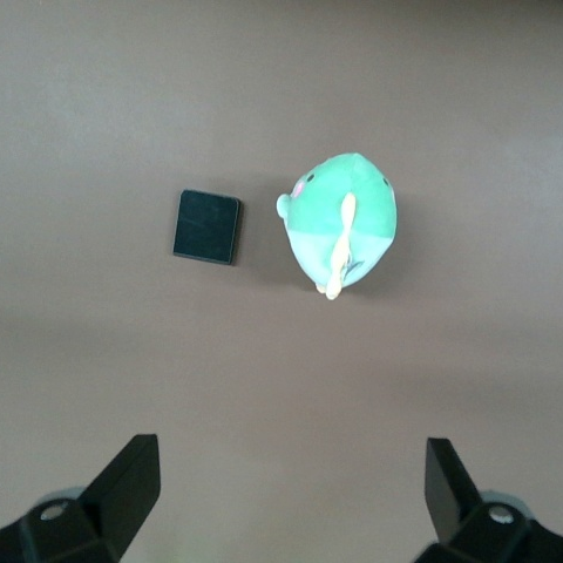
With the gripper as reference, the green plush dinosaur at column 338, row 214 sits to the right.
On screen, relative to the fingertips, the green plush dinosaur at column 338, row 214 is higher.
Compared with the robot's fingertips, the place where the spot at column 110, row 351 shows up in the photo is higher.
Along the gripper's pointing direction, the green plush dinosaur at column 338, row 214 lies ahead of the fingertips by 23.9cm.
